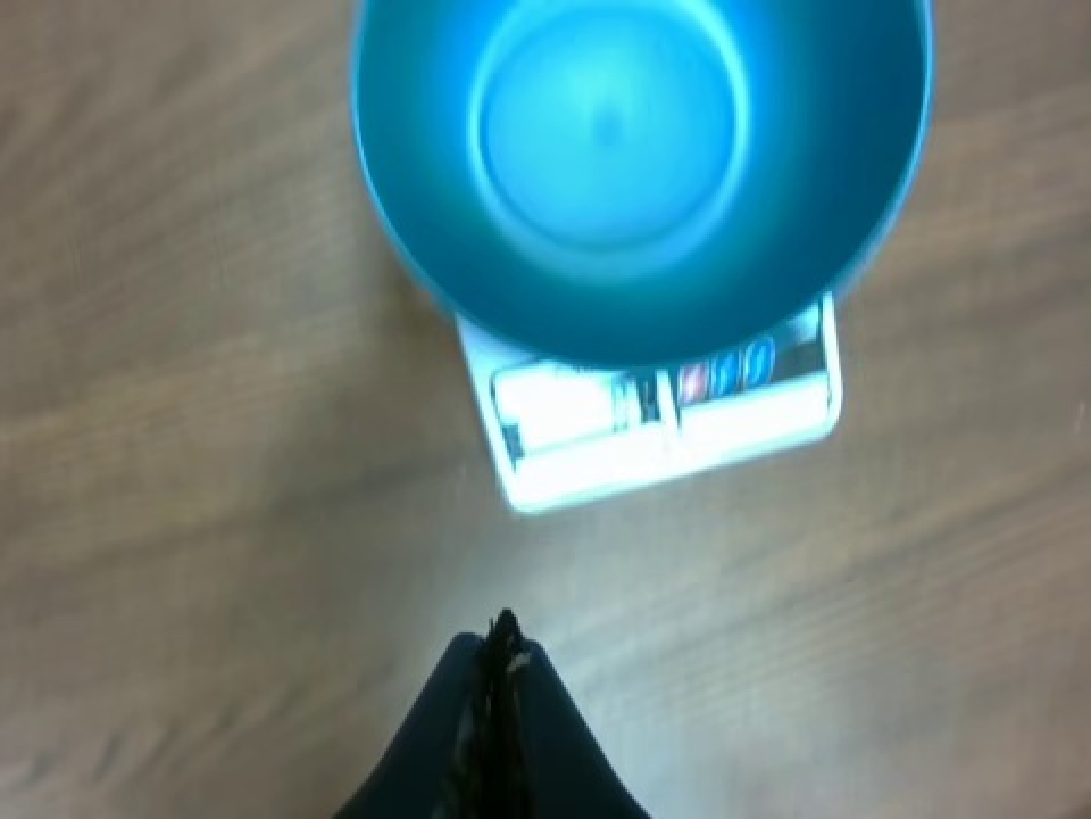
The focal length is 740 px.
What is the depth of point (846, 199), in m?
0.238
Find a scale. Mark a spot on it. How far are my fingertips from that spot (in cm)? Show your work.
Where the fingertips would meet: at (498, 673), depth ≈ 9.5 cm
Scale: at (601, 433), depth ≈ 32.0 cm
Forward = object depth - fingertip depth = 32.0 - 9.5 = 22.5 cm
Right of the fingertips ≈ 4.2 cm
Down from the fingertips ≈ -2.4 cm
Straight-line distance = sqrt(forward^2 + right^2 + down^2) = sqrt(22.5^2 + 4.2^2 + (-2.4)^2) = 23.0 cm
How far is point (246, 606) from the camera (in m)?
0.348
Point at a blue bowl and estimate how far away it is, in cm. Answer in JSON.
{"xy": [642, 158], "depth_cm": 29.0}
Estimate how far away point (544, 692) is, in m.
0.076
